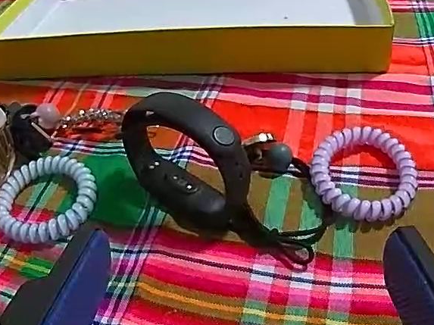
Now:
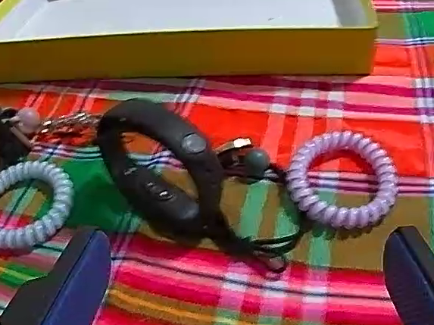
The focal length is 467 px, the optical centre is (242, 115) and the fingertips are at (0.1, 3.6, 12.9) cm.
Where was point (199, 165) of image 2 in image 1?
[228, 158]
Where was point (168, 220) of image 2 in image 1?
[193, 213]
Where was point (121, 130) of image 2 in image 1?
[146, 124]
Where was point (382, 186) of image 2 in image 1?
[403, 180]
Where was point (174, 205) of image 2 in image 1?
[199, 199]
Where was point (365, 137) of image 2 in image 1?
[385, 132]
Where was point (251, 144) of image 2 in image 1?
[274, 139]
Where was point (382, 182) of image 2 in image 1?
[403, 176]
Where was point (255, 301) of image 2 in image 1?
[283, 292]
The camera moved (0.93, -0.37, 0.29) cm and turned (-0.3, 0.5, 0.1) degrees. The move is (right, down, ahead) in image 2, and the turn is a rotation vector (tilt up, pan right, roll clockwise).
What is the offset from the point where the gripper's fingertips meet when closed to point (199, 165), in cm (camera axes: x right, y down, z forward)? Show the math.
In image 1: (228, 158)
Lens distortion: small
With the camera's turn undone = (228, 158) rotated by (0.3, -0.5, -0.1) degrees = (224, 156)
Parallax in x = 224 - 199 = 25 px
Pixels from centre = 224 - 242 = -18 px
Depth = (focal length × move right - pixels from centre × move ahead) / parallax = (467 × 0.93 - (-18) × 0.29) / 25 = (434.31 - (-5.22)) / 25 = 439.53 / 25 = 17.6 cm
Right of the camera = (x - centre x) × depth / focal length = (199 - 242) × 17.6 / 467 = -1.6 cm
Down from the camera = (y - centre y) × depth / focal length = (165 - 115) × 17.6 / 467 = 1.9 cm
From the fingertips = (right, down, depth) - fingertips = (-1.6, 1.9, 17.6) - (0.1, 3.6, 12.9) = (-1.7, -1.7, 4.7) cm
If I closed now, would that point be between the fingertips? no
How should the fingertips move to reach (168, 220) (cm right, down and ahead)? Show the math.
In image 1: (193, 213)
Lens distortion: too large to triangulate
Depth ≈ 19.5 cm
Right of the camera ≈ -3.2 cm
Down from the camera ≈ 4.5 cm
From the fingertips = (right, down, depth) - fingertips = (-3.2, 4.5, 19.5) - (0.1, 3.6, 12.9) = (-3.3, 0.9, 6.6) cm
If I closed now, would that point be between the fingertips? no
